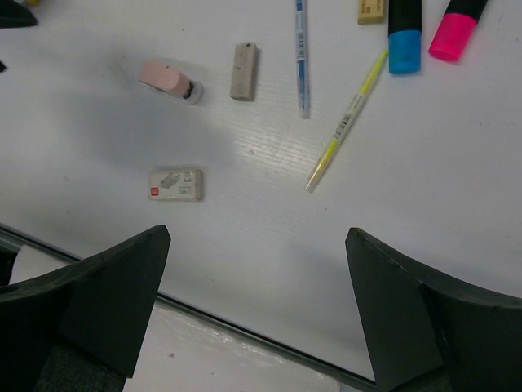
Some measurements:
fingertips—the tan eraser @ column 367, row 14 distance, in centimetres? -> 24.2
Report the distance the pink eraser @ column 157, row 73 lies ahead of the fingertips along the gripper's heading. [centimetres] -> 20.8
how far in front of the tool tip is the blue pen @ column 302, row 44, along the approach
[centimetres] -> 22.1
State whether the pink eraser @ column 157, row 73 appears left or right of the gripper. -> left
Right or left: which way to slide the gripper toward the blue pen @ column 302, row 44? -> right
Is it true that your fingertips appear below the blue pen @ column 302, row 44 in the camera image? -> yes
